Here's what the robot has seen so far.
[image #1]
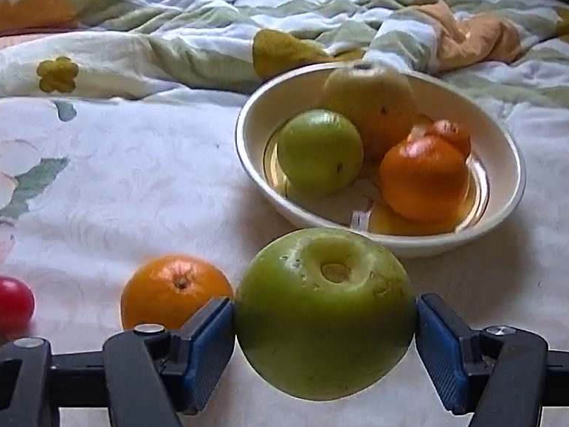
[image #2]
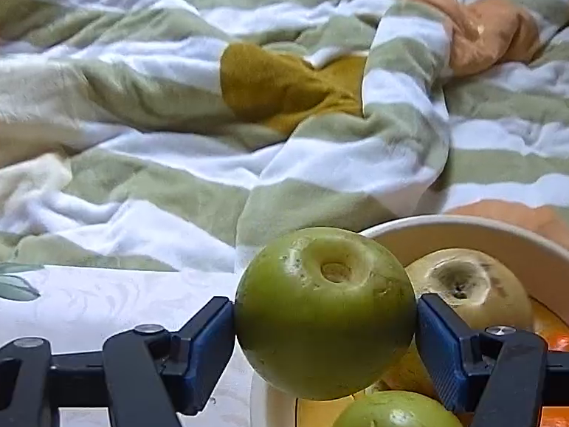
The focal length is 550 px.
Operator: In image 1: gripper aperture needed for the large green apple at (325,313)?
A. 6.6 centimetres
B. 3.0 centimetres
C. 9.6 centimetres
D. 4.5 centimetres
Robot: D
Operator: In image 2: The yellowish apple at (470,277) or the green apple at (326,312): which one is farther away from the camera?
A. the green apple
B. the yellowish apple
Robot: B
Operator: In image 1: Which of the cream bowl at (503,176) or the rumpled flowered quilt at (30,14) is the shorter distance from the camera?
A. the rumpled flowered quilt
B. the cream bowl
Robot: B
